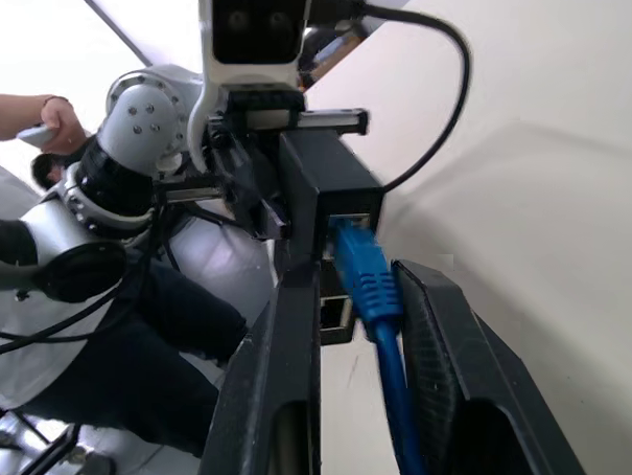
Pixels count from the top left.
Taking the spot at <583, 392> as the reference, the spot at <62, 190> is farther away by 0.129 m.
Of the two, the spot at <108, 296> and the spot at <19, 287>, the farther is the spot at <108, 296>.
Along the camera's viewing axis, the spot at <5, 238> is 0.266 m out.
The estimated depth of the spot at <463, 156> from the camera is 0.288 m.
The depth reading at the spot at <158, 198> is 0.206 m.
